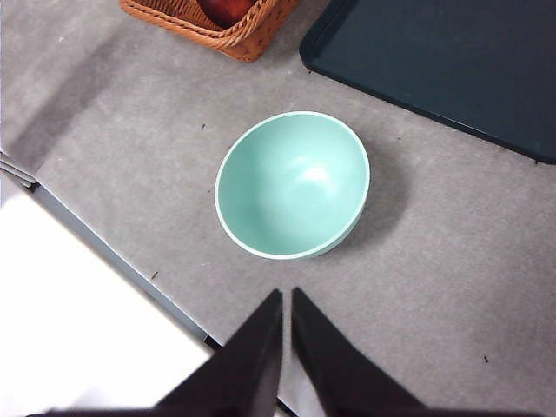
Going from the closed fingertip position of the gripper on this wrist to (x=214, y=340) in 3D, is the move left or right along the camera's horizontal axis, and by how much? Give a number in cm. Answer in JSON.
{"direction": "left", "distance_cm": 5.9}

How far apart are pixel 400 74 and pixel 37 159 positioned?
1.362 ft

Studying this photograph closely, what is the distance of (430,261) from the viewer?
0.963ft

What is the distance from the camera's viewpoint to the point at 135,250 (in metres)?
0.38

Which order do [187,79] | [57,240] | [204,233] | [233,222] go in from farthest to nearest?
1. [187,79]
2. [57,240]
3. [204,233]
4. [233,222]

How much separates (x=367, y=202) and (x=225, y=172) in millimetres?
119

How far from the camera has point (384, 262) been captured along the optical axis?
30.3 centimetres

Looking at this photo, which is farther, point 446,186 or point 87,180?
point 87,180

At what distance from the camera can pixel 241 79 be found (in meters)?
0.42

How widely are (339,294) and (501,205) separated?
138 millimetres

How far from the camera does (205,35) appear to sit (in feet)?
1.20

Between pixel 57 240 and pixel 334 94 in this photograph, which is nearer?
pixel 334 94

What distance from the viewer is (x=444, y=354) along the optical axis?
0.883 ft

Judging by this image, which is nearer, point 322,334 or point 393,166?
point 322,334

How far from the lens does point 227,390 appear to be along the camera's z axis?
2.79 inches

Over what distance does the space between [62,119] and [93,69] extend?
2.92 inches

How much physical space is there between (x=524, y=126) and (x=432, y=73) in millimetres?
89

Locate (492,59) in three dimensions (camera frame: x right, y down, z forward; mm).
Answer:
(176, -125, 334)

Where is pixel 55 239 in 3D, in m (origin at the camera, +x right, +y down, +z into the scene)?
(-0.239, 0.033, 0.409)

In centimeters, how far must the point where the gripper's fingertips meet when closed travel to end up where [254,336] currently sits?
3.4

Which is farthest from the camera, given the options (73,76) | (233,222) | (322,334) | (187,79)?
(73,76)

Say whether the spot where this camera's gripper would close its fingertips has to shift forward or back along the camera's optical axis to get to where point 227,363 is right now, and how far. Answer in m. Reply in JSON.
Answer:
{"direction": "back", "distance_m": 0.043}

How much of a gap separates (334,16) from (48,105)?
1.206 feet

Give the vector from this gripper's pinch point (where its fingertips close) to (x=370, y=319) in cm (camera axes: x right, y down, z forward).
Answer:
(6.3, 5.4, 16.8)

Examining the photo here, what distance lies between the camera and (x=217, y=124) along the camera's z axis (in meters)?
0.40

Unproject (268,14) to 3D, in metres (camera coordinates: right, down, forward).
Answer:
(-0.016, -0.180, 0.366)

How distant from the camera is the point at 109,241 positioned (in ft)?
1.27
